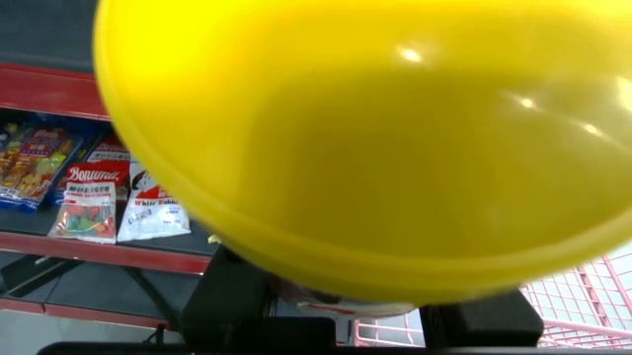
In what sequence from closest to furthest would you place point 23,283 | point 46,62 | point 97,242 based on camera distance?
point 46,62 < point 97,242 < point 23,283

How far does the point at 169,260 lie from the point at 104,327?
1.711ft

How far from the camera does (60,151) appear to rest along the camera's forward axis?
2.300ft

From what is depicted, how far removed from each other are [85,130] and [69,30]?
0.515 meters

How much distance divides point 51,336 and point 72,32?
1.014 metres

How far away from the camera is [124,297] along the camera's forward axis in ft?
3.114

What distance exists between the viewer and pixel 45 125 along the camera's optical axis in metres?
0.738

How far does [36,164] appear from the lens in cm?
67.9

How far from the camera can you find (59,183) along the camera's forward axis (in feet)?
2.207

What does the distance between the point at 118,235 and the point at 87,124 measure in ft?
0.999

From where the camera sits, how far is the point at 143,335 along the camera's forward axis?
0.944 m

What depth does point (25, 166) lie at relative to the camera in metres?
0.674

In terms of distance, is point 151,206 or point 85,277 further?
point 85,277

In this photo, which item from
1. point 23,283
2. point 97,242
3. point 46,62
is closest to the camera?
point 46,62

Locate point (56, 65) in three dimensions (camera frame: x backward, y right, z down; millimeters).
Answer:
(-281, -224, -98)

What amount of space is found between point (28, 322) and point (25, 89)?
994mm

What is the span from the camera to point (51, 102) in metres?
0.290

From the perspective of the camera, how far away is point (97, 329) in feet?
3.059

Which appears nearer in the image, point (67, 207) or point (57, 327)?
point (67, 207)

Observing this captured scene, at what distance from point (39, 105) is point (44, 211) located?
48.0 cm

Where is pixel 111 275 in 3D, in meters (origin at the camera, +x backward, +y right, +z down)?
(-0.977, -0.615, 0.298)

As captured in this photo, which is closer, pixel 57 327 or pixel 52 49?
pixel 52 49

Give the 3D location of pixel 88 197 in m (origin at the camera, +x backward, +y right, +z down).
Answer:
(-0.638, -0.447, 0.040)
